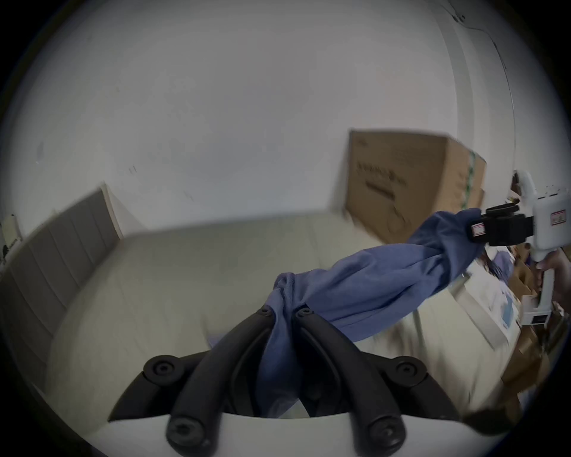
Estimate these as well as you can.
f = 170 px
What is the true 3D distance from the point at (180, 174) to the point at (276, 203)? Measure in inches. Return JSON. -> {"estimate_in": 22.0}
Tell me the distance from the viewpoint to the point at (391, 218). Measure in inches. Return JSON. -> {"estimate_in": 24.8}
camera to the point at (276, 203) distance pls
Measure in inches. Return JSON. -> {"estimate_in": 37.3}
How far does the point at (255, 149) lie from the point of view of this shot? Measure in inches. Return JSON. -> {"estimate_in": 30.9}
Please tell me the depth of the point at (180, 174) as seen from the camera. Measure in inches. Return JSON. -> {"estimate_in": 29.5}
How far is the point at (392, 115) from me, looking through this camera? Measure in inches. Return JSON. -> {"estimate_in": 31.8}
